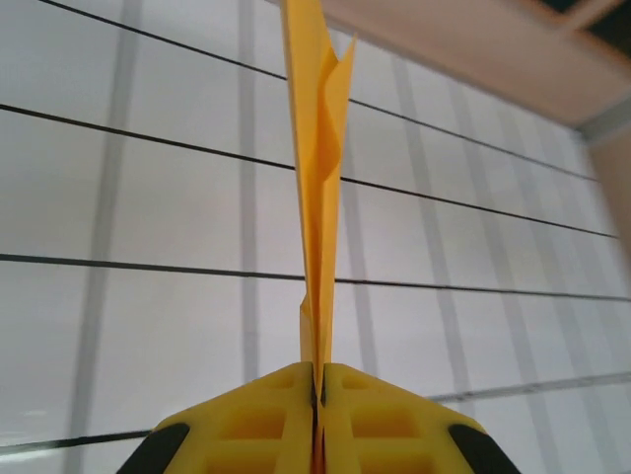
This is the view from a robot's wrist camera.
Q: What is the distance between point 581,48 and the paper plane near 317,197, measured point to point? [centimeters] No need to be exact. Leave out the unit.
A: 66
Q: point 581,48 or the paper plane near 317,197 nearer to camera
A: paper plane near 317,197
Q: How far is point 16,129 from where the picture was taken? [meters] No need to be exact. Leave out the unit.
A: 0.25
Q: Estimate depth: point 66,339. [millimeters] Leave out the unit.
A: 222
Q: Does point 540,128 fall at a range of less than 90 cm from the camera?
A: Yes
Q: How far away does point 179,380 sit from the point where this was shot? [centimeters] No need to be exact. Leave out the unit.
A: 24
